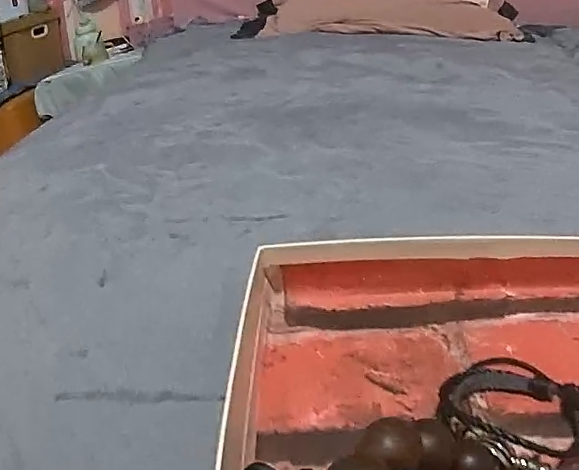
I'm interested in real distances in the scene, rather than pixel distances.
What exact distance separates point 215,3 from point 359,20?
0.565m

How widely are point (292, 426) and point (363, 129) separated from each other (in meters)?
0.375

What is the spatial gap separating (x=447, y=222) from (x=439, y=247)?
0.085 meters

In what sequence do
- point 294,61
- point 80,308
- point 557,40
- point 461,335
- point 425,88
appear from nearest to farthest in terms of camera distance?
1. point 461,335
2. point 80,308
3. point 425,88
4. point 294,61
5. point 557,40

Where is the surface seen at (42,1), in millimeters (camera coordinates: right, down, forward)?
(-978, -972, 1628)

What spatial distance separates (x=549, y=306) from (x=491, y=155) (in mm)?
228

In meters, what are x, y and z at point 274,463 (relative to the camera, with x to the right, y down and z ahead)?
(-0.007, 0.089, 0.180)

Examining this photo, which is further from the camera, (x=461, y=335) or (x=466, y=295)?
(x=466, y=295)

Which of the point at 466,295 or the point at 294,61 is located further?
the point at 294,61

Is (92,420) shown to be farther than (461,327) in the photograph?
No

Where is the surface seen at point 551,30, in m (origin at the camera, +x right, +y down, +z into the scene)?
(0.757, -0.678, 1.288)

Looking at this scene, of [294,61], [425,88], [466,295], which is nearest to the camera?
[466,295]

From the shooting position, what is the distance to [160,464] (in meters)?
0.183

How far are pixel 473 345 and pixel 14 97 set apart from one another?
1.757 metres

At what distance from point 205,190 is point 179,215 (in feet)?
0.146

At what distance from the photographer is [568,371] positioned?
0.203 m

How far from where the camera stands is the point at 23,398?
22.3 centimetres

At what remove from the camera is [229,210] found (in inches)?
14.69

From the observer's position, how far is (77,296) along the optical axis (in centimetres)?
29.6

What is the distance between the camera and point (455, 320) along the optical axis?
0.801 feet

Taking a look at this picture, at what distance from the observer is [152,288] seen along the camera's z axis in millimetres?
293

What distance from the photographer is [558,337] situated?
0.737 ft

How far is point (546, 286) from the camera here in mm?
258
